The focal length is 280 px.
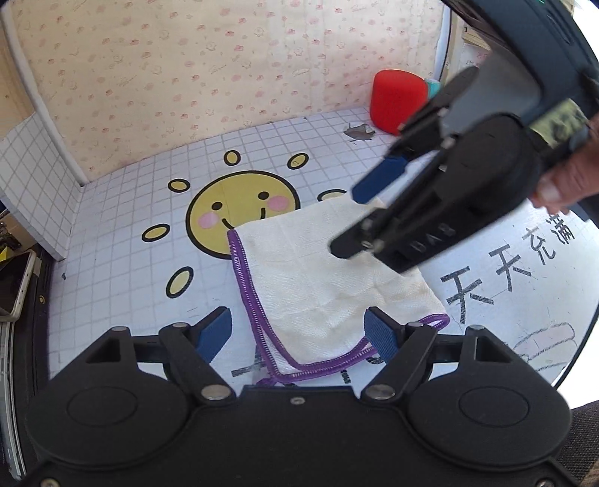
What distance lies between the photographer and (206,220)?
26.9 centimetres

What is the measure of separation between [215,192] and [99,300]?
169 mm

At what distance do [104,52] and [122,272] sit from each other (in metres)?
0.250

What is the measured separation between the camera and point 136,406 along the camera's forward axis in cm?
4.9

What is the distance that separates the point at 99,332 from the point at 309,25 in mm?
407

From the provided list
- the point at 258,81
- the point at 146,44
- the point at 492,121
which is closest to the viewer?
the point at 492,121

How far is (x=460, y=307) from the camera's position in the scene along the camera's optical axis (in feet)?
0.669

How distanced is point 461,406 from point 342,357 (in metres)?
0.137

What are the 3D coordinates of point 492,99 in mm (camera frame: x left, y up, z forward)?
(-71, 53, 71)

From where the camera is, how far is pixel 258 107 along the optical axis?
349 mm

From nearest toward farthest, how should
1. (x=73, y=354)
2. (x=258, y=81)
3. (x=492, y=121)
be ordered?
(x=492, y=121)
(x=73, y=354)
(x=258, y=81)

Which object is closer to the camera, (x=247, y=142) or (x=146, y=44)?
(x=146, y=44)

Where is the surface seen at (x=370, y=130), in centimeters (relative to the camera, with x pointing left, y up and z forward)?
(-10.1, 15.8, 35.3)

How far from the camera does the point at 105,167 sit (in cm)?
32.2

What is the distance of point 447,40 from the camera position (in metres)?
0.311

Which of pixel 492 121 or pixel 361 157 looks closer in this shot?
pixel 492 121

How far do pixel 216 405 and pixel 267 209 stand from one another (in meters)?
0.231

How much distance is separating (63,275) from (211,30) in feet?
1.069

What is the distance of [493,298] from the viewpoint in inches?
8.10

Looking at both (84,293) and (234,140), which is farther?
(234,140)

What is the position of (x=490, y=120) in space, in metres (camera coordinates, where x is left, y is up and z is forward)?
(-0.067, 0.043, 0.072)

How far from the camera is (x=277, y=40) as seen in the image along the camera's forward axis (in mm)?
272

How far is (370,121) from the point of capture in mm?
368
